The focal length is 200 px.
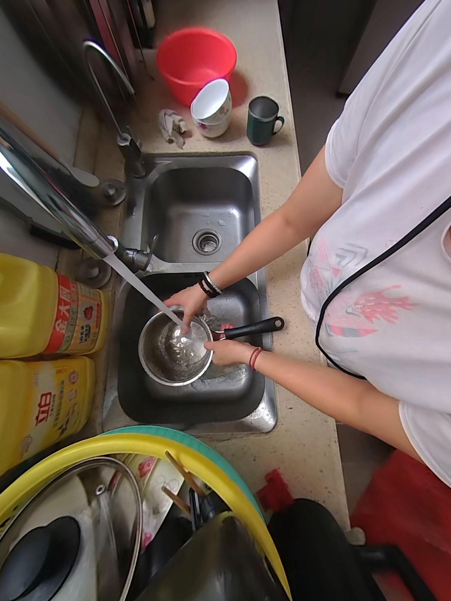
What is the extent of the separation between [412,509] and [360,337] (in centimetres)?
67.8

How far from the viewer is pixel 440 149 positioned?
0.140 m

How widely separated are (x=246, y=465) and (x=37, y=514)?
1.060 feet

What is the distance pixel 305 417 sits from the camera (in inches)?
16.73

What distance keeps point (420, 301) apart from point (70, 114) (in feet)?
2.754

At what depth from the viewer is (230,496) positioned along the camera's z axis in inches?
9.00

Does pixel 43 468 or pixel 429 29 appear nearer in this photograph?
pixel 429 29

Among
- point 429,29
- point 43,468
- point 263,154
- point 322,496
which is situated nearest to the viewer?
point 429,29

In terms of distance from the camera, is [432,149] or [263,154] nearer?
[432,149]

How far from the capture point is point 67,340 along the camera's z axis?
1.136 ft

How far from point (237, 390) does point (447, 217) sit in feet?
1.913

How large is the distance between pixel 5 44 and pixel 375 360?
84.2cm

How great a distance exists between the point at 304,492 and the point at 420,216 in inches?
20.05

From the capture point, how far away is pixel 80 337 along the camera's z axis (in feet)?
1.232

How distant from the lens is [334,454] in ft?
1.335

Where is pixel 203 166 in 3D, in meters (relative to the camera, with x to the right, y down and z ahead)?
(-0.068, -0.418, 0.616)

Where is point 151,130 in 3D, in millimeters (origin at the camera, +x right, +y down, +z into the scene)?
(-249, -575, 666)

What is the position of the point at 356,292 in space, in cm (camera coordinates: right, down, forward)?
(14.4, -0.9, 21.8)

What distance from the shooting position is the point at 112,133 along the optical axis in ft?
1.847

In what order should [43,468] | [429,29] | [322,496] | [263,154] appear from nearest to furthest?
[429,29], [43,468], [322,496], [263,154]

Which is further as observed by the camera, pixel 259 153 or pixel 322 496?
pixel 259 153

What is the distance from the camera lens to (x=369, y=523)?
539mm

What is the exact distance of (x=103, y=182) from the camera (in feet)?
1.763
